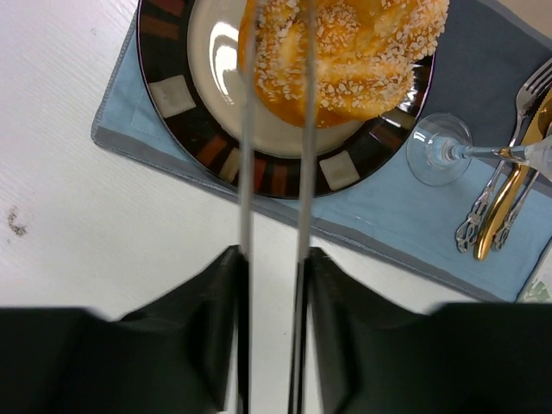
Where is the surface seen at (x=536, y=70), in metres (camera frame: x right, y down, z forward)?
(0.232, -0.119, 0.296)

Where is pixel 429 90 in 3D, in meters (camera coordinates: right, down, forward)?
(0.123, -0.090, 0.266)

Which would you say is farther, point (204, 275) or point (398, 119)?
point (398, 119)

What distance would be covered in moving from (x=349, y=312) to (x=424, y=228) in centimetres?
26.2

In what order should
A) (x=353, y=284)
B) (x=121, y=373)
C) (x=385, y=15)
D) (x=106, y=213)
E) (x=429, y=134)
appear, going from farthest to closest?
(x=429, y=134) → (x=106, y=213) → (x=385, y=15) → (x=353, y=284) → (x=121, y=373)

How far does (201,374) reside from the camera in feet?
0.26

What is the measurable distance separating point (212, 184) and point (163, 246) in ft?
0.22

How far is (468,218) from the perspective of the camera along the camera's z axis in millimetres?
315

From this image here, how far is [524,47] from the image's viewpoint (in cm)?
29.0

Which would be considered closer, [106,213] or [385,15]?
[385,15]

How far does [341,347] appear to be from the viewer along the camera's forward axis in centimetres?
7.5

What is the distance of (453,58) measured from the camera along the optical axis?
11.13 inches

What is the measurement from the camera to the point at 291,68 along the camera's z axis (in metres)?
0.18

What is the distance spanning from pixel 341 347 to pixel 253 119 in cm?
21.1

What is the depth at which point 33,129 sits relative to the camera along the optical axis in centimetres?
24.6

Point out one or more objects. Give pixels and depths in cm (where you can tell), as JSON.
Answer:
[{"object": "round plate", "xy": [172, 95], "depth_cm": 23.9}, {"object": "bread", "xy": [345, 52], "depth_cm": 18.3}, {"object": "wine glass", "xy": [440, 147]}, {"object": "blue placemat", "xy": [388, 216], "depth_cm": 29.7}]

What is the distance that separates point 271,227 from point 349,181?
0.247 ft

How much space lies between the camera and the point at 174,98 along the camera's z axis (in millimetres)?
239
